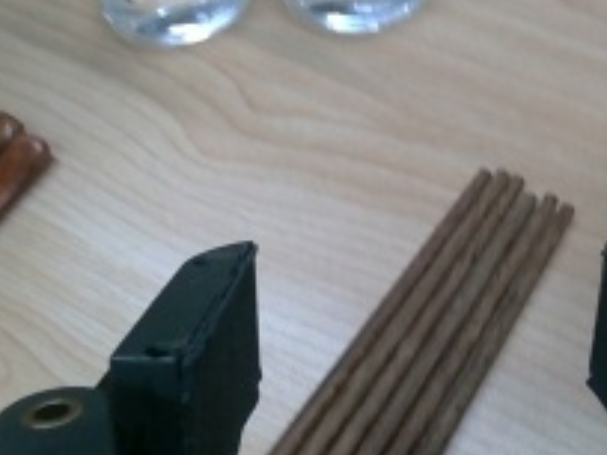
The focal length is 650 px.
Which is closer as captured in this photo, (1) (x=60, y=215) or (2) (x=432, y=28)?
(1) (x=60, y=215)

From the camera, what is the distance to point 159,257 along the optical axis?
208 mm

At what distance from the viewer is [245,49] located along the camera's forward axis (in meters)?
0.26

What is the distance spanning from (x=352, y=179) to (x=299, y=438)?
87mm

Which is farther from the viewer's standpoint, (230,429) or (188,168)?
(188,168)

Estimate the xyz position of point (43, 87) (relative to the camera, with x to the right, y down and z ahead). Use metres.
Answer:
(-0.099, -0.054, 0.261)

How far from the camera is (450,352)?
171mm

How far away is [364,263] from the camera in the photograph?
0.19 metres

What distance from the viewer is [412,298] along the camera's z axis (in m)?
0.18

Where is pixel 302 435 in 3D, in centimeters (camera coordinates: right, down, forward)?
(0.0, 5.3, 16.4)

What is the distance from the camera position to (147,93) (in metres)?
0.25

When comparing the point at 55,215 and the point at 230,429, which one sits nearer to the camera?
the point at 230,429

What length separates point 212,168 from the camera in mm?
225

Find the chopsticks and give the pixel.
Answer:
(397,411)

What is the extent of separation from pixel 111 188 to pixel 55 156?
1.15 inches

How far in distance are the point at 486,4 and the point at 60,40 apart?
17.2 cm

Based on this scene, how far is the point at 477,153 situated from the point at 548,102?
0.111 feet

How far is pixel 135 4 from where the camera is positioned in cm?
25.1
